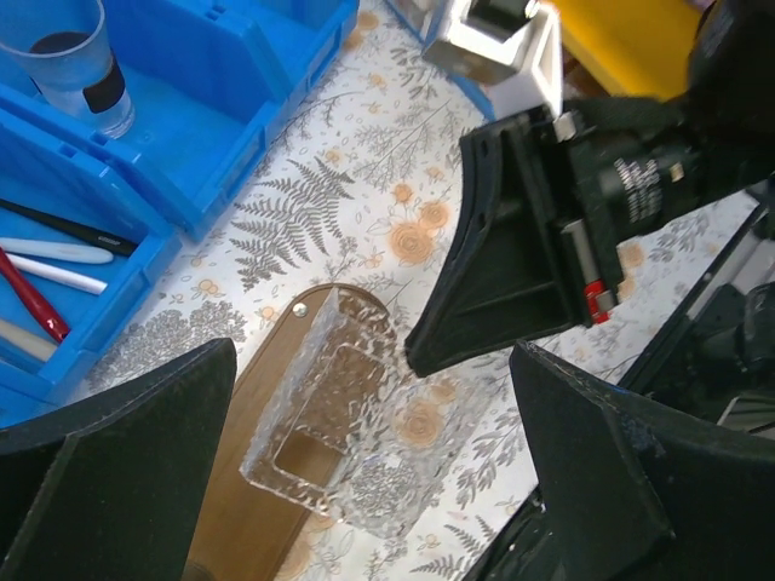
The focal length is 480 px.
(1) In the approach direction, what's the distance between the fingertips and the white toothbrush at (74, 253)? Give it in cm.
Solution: Approximately 19.6 cm.
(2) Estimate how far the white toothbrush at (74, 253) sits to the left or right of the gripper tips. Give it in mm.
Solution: Left by 255 mm.
